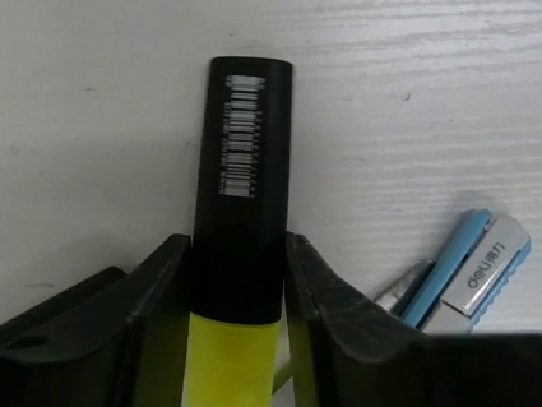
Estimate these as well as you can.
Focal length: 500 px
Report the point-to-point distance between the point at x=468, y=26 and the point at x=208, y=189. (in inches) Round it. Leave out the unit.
3
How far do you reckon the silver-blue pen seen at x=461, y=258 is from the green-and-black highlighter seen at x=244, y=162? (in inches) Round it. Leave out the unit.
3
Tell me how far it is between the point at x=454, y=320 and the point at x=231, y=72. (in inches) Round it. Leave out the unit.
4
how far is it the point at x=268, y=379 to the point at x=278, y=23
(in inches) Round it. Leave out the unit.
4
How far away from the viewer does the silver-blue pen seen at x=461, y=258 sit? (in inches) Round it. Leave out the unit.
6
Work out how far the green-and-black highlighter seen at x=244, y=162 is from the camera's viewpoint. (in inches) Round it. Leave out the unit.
5
